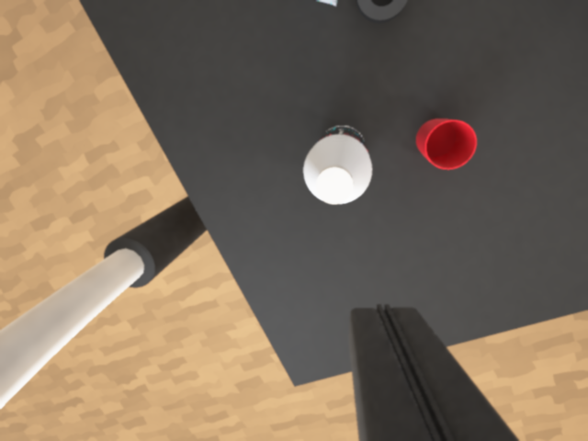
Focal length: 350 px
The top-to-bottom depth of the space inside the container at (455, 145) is 69 millimeters.
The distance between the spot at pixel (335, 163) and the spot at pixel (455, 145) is 224 millimeters.
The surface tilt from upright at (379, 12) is 90 degrees.
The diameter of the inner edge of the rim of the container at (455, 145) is 51 millimeters.
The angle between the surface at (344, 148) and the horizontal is 64 degrees.
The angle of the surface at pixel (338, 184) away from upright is 90 degrees.
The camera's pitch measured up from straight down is 21 degrees.
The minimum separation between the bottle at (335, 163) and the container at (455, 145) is 62 millimeters.
